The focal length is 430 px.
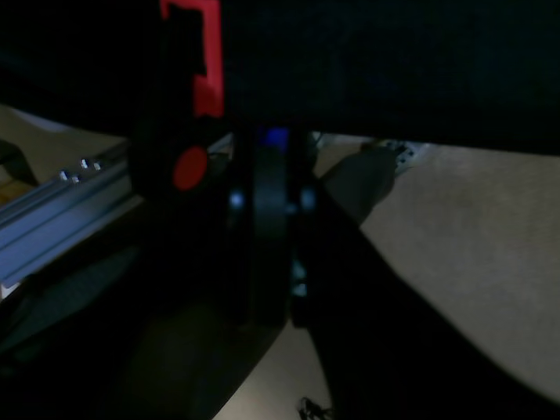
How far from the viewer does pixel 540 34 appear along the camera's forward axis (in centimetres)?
10.1

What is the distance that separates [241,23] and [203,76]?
2.7 cm

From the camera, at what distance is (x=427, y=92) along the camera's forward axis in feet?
0.395

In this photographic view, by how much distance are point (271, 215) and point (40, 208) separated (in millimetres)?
356

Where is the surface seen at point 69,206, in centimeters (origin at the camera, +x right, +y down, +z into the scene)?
(-19.6, -0.3, 38.9)

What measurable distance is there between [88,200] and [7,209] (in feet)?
0.221

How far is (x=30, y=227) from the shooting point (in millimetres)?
366

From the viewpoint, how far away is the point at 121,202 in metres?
0.412

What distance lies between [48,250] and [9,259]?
0.102 feet

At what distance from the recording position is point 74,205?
39.1 centimetres

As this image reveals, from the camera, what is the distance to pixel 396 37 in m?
0.117

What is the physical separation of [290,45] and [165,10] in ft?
0.171

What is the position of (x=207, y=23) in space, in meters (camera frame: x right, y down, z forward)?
(-0.026, -0.067, 0.150)

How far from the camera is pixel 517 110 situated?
0.363 ft

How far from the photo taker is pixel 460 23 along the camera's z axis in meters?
0.108

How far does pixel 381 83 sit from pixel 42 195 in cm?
36.3

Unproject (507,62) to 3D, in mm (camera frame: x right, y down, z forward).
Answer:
(57, -37, 107)

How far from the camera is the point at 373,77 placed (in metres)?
0.126
